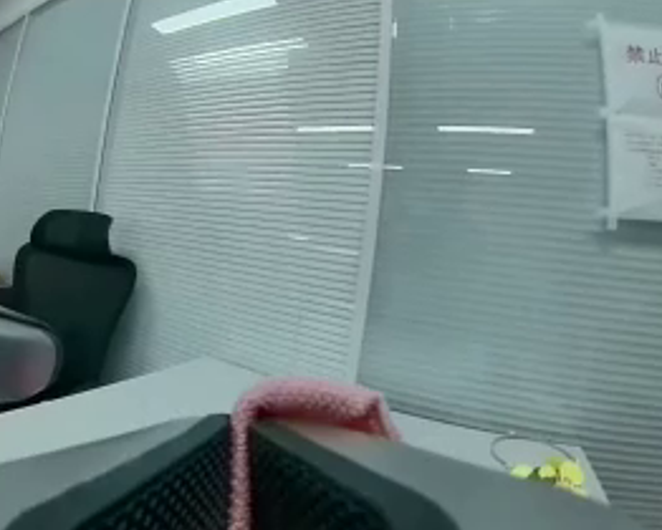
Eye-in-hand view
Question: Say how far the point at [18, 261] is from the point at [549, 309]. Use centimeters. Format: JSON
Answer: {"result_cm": 159.2}

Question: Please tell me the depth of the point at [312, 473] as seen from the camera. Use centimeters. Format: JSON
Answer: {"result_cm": 8.4}

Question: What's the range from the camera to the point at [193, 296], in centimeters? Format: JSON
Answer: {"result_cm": 109.9}

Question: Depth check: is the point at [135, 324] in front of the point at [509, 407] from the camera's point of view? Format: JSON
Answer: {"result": false}

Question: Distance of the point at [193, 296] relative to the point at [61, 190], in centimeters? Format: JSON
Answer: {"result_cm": 84.6}

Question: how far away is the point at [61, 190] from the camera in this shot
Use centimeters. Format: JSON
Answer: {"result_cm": 132.0}

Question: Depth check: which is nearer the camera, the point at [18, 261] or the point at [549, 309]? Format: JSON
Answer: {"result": "point at [549, 309]"}

